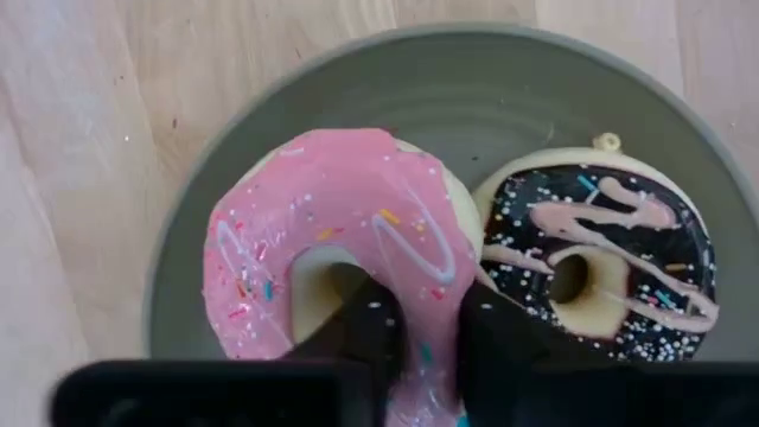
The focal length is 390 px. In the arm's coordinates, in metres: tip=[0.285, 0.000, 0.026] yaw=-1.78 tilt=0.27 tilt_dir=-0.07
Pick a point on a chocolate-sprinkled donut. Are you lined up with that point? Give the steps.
Chocolate-sprinkled donut: pixel (605, 267)
Where the gripper would land: (417, 280)
Gap right in the picture ≈ 0.055 m
Gap up in the picture ≈ 0.004 m
Picture right, in the arm's axes = (cos(yaw), sin(yaw)) = (cos(-1.78), sin(-1.78)) = (-0.208, -0.978)
Picture up, in the arm's axes = (-sin(yaw), cos(yaw)) = (0.978, -0.208)
Move = gap right * picture right + gap up * picture up = 0.055 * (-0.208, -0.978) + 0.004 * (0.978, -0.208) = (-0.008, -0.055) m
Goal = tip + move = (0.285, 0.000) + (-0.008, -0.055) = (0.277, -0.055) m
Length of the move = sqrt((-0.008)^2 + (-0.055)^2) = 0.056 m
Lined up (within 0.02 m)? 0.056 >= 0.02, so no
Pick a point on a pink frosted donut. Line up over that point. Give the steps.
Pink frosted donut: pixel (344, 225)
Where the gripper would land: (417, 280)
Gap right in the picture ≈ -0.018 m
Gap up in the picture ≈ 0.018 m
Picture right, in the arm's axes = (cos(yaw), sin(yaw)) = (cos(-1.78), sin(-1.78)) = (-0.208, -0.978)
Picture up, in the arm's axes = (-sin(yaw), cos(yaw)) = (0.978, -0.208)
Move = gap right * picture right + gap up * picture up = -0.018 * (-0.208, -0.978) + 0.018 * (0.978, -0.208) = (0.021, 0.014) m
Goal = tip + move = (0.285, 0.000) + (0.021, 0.014) = (0.306, 0.014) m
Length of the move = sqrt(0.021^2 + 0.014^2) = 0.025 m
Already lined up (within 0.02 m)? 0.025 >= 0.02, so no
